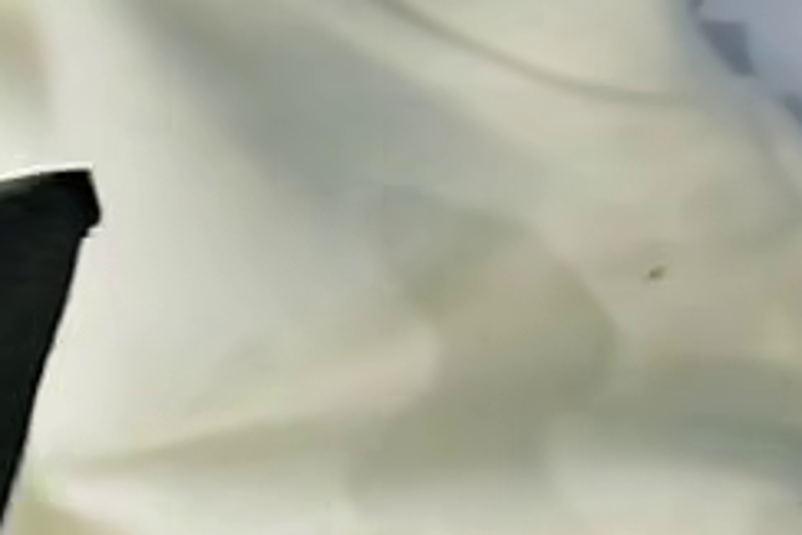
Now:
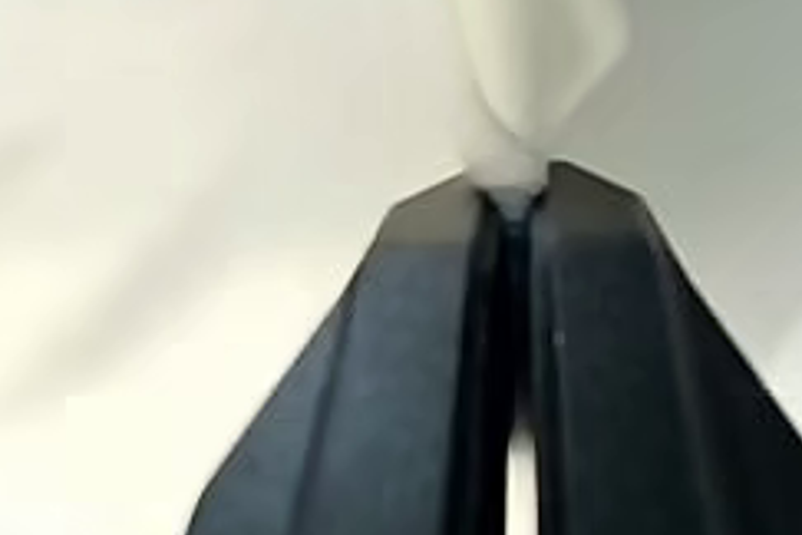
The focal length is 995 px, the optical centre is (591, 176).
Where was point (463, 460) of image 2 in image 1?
on the gripper
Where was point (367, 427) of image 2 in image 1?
moved
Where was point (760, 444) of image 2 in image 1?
on the gripper
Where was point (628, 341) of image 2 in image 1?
on the gripper
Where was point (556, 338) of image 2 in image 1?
on the gripper
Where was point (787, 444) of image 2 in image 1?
on the gripper
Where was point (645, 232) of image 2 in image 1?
on the gripper
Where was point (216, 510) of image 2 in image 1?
on the gripper
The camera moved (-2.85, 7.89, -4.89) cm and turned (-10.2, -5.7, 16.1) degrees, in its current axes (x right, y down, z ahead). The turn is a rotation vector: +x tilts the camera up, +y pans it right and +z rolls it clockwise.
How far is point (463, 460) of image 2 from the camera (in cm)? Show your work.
Same point in image 1: it moves with the camera, so can't triangulate
Estimated depth ≈ 6.1 cm
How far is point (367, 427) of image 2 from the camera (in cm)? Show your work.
Same point in image 1: it moved, so can't triangulate
Estimated depth ≈ 6.3 cm
